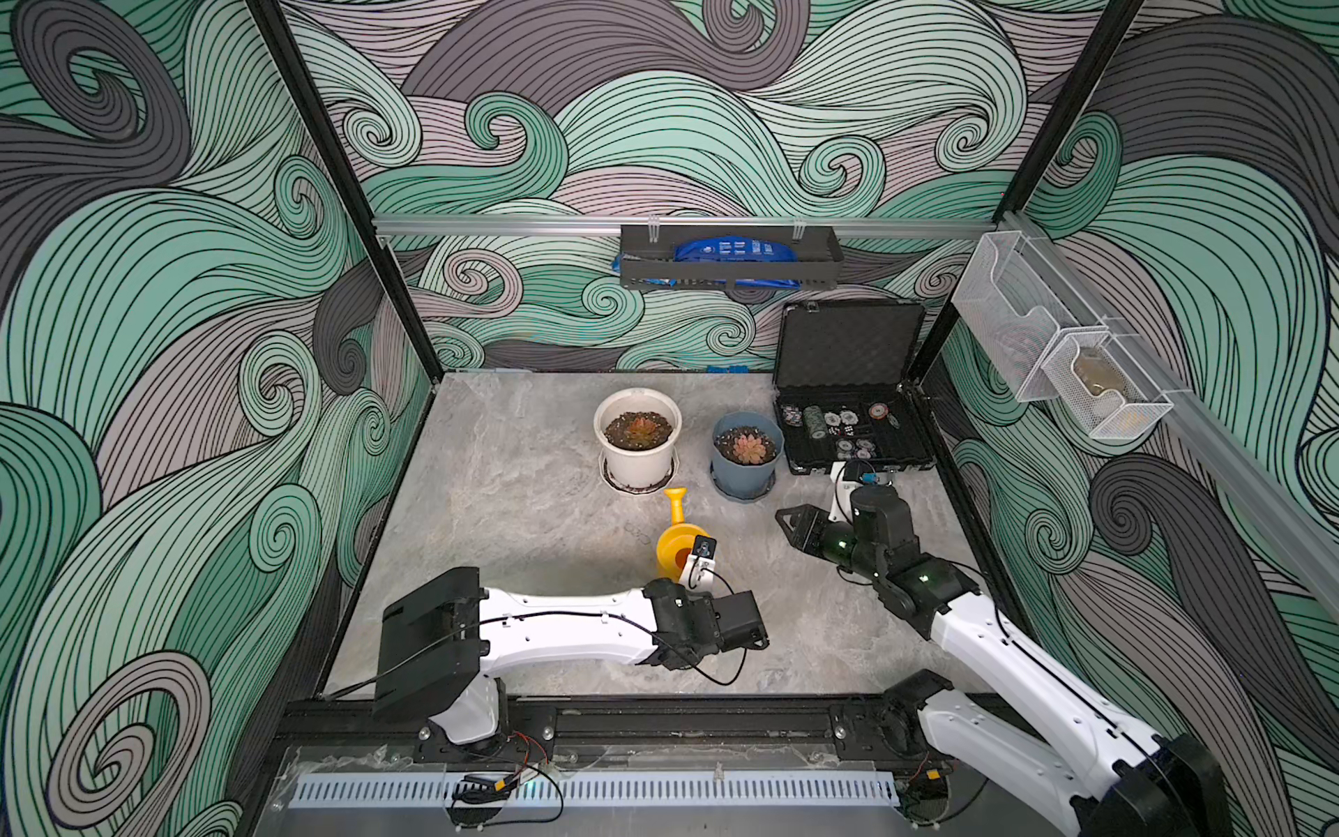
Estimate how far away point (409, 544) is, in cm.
94.6
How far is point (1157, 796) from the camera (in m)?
0.38
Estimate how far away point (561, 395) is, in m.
1.19
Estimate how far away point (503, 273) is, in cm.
107.3
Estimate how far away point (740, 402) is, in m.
1.18
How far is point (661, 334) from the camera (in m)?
1.20
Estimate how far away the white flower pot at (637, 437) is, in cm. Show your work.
Endpoints: (637, 388), (637, 486)
Actual span ≈ 19.5 cm
Span in the image = 486 − 388 = 98 px
Focal length ≈ 510 px
Distance from the camera = focal length × actual span / span in the image = 510 × 19.5 / 98 = 101.5 cm
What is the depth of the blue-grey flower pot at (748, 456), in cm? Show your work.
Endpoints: (748, 412), (748, 501)
Actual span ≈ 17.5 cm
Span in the image = 501 − 412 = 89 px
Distance from the camera = focal length × actual span / span in the image = 510 × 17.5 / 89 = 100.3 cm
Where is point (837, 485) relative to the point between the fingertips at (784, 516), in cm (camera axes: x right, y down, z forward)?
5.4, -6.3, -9.0
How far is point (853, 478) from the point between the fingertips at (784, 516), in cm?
14.2
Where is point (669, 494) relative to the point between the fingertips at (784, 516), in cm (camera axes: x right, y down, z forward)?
-18.4, -2.4, 7.0
